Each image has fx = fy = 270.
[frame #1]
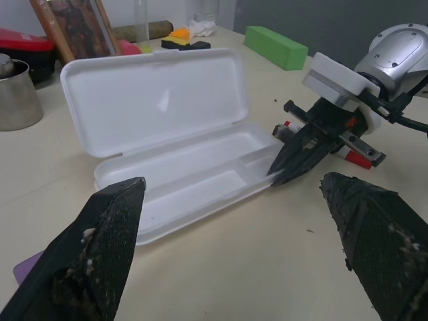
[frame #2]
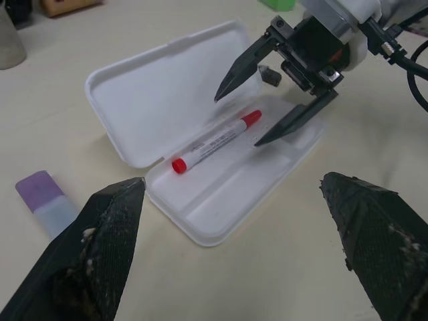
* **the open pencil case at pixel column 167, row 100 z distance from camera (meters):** 0.249
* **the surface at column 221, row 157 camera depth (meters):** 0.266
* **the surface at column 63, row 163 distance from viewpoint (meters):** 0.252
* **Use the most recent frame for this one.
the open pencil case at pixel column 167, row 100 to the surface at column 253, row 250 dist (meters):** 0.153
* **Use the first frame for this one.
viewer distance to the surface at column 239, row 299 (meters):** 0.202
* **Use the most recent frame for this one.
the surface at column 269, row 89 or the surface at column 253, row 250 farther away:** surface at column 269, row 89
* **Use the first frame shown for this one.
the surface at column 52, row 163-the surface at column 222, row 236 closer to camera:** surface at column 222, row 236
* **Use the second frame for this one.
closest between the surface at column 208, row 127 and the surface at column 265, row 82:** surface at column 208, row 127
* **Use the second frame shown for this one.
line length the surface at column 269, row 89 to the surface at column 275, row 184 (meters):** 0.161
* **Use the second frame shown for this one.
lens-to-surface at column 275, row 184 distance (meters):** 0.254
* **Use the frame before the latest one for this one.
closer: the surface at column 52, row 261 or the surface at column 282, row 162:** surface at column 52, row 261
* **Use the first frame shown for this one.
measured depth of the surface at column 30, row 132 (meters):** 0.356
